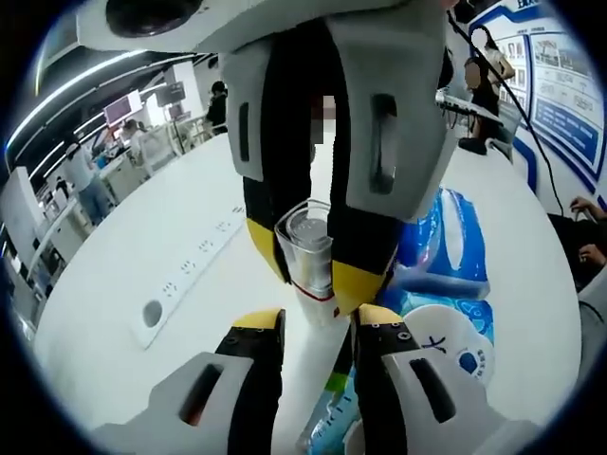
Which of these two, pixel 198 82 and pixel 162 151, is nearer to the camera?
pixel 162 151

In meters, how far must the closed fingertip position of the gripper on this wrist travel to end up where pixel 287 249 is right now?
0.054

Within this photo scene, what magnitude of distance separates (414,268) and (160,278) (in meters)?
0.309

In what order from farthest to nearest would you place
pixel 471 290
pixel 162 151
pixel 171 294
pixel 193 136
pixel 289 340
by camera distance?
pixel 193 136
pixel 162 151
pixel 171 294
pixel 289 340
pixel 471 290

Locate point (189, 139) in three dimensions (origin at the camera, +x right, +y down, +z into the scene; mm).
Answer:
(-2259, -1495, 3003)

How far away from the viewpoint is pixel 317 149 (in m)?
0.466

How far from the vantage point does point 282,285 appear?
20.1cm

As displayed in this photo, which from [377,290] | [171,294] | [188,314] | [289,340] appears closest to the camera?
[377,290]

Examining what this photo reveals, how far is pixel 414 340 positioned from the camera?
0.062 meters

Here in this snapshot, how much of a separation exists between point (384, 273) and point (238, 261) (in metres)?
0.206

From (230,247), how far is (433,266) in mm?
234

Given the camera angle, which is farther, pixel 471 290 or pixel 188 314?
pixel 188 314

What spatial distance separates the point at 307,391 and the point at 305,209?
14.3 cm

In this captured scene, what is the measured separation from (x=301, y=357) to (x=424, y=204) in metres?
0.157

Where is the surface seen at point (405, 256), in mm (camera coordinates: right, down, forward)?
(76, 29, 149)

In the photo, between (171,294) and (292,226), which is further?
(171,294)

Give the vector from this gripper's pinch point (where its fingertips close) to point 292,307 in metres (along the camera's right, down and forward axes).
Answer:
(-0.016, 0.032, 0.056)

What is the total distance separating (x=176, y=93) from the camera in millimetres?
2328

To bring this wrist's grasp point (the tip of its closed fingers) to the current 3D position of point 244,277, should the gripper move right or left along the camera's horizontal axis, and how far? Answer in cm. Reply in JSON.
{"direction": "left", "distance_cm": 7.4}

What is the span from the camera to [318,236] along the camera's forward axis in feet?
0.266

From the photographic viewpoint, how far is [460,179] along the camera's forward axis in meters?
0.307

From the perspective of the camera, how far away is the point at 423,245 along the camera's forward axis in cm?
14.6

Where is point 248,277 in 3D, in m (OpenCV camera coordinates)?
(-0.071, 0.063, 0.213)

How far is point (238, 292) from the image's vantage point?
0.199 metres

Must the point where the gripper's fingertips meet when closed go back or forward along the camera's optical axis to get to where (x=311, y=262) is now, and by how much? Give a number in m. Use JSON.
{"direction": "back", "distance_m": 0.042}

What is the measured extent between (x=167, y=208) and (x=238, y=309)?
1.091ft

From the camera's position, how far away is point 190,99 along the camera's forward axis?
13.640 ft
